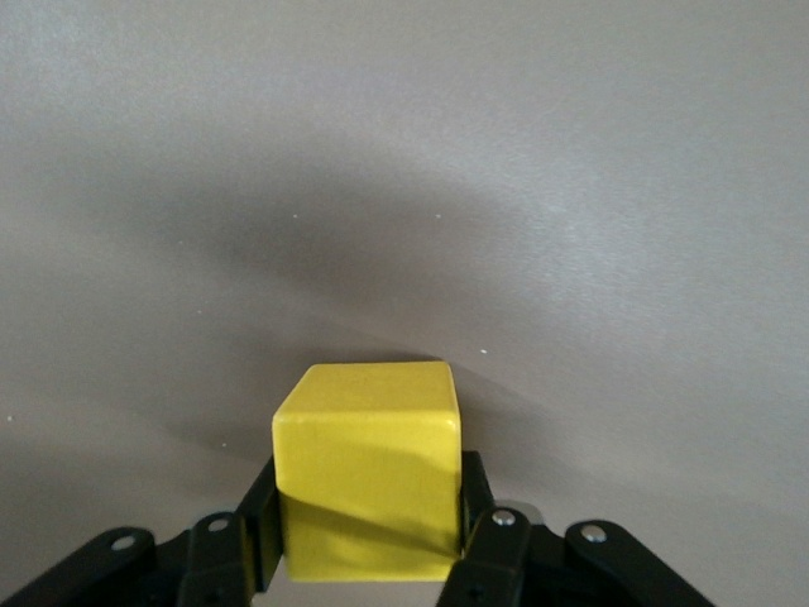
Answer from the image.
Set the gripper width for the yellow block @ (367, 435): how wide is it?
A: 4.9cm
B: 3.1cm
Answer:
A
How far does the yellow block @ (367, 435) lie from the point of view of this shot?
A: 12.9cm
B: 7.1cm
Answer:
A
